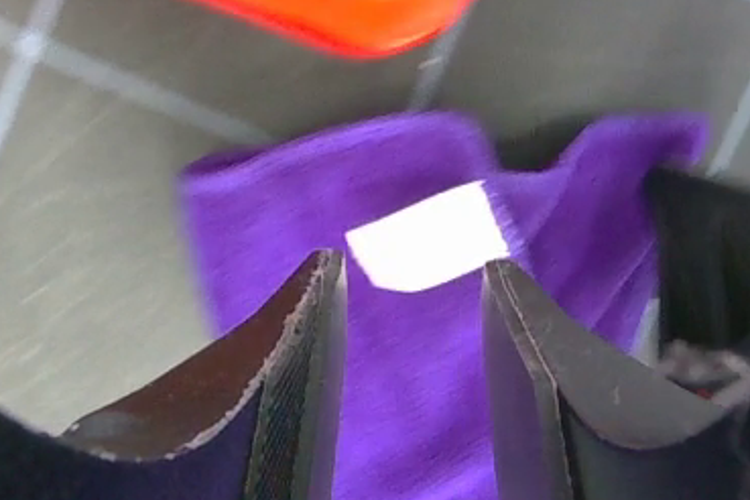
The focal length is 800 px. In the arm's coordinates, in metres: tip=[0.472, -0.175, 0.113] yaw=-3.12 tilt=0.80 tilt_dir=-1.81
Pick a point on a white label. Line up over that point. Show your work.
White label: pixel (429, 236)
Spot straight below the gripper: (343, 214)
Gap right in the image ≈ 0.022 m
Gap up in the image ≈ -0.005 m
Image right, in the arm's axes = (cos(yaw), sin(yaw)) = (cos(-3.12), sin(-3.12)) = (-1.000, -0.022)
Image up, in the arm's axes = (-sin(yaw), cos(yaw)) = (0.022, -1.000)
Move = gap right × image right + gap up × image up = 0.022 × (-1.000, -0.022) + (-0.005) × (0.022, -1.000) = (-0.022, 0.005) m
Target = tip + move = (0.472, -0.175) + (-0.022, 0.005) = (0.450, -0.170) m
Length of the move = √((-0.022)² + 0.005²) = 0.023 m
Lined up before the move (within 0.02 m)? 0.023 ≥ 0.02, so no
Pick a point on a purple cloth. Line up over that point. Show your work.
Purple cloth: pixel (419, 462)
Spot straight below the gripper: (343, 214)
Gap right in the image ≈ 0.025 m
Gap up in the image ≈ -0.082 m
Image right, in the arm's axes = (cos(yaw), sin(yaw)) = (cos(-3.12), sin(-3.12)) = (-1.000, -0.022)
Image up, in the arm's axes = (-sin(yaw), cos(yaw)) = (0.022, -1.000)
Move = gap right × image right + gap up × image up = 0.025 × (-1.000, -0.022) + (-0.082) × (0.022, -1.000) = (-0.027, 0.081) m
Target = tip + move = (0.472, -0.175) + (-0.027, 0.081) = (0.445, -0.094) m
Length of the move = √((-0.027)² + 0.081²) = 0.085 m
Lined up before the move (within 0.02 m)? 0.085 ≥ 0.02, so no
